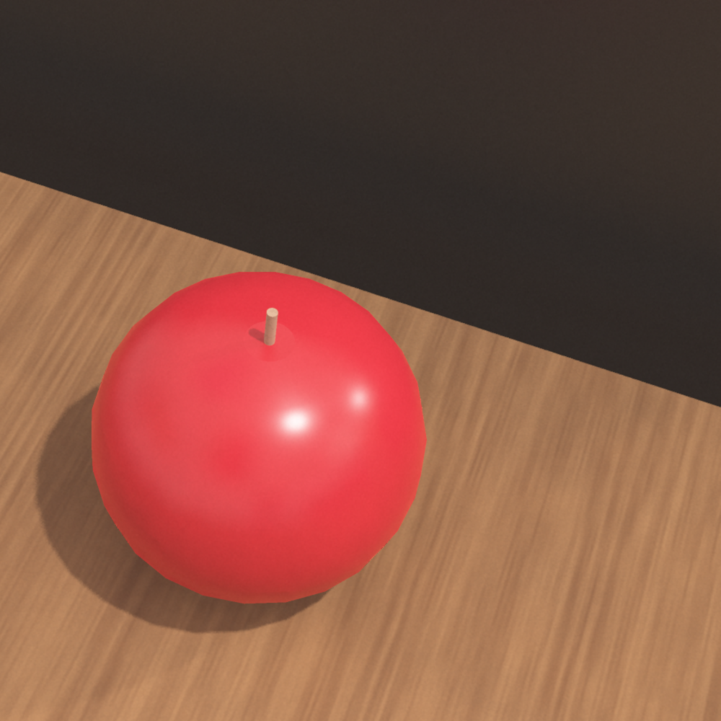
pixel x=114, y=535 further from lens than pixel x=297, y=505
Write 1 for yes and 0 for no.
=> 1
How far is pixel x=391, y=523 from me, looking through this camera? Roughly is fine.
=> It's 36 cm away.
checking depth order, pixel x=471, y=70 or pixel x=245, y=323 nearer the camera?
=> Pretty sure it's pixel x=245, y=323.
